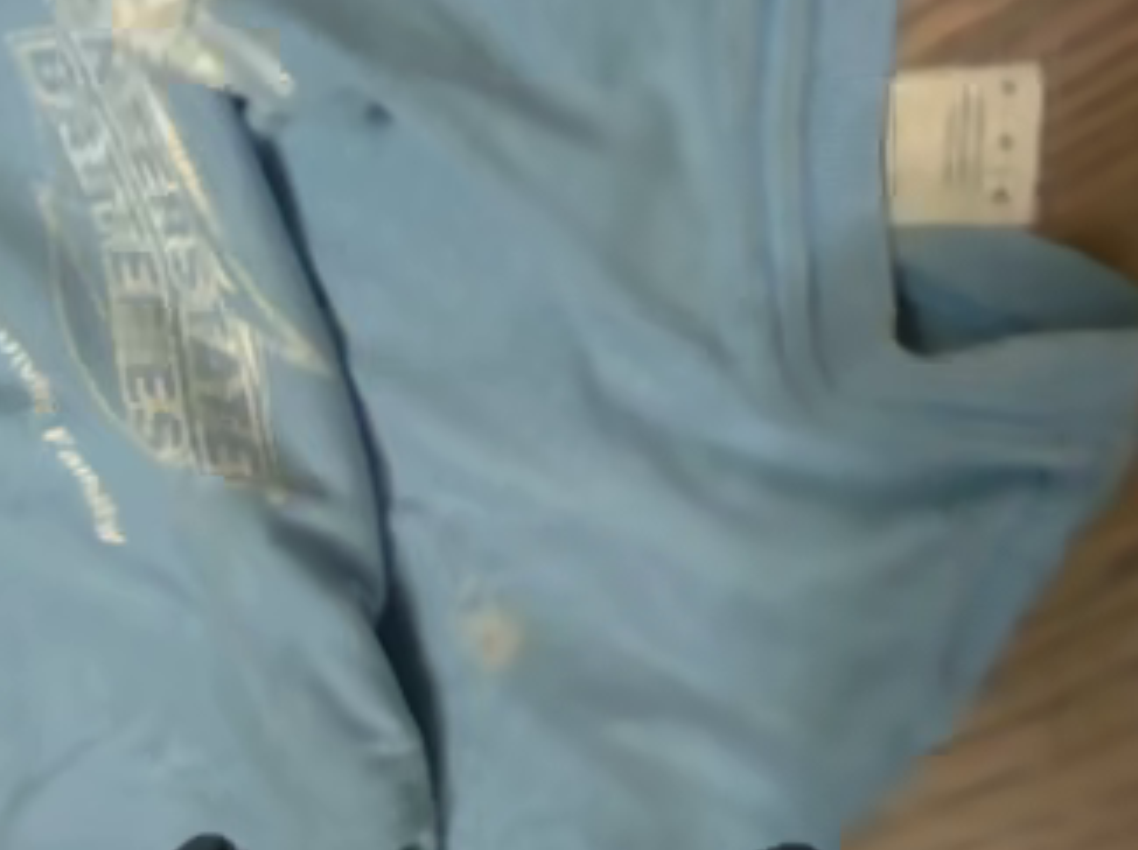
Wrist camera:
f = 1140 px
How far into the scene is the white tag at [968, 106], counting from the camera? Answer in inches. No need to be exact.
8
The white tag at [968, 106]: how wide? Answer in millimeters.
24
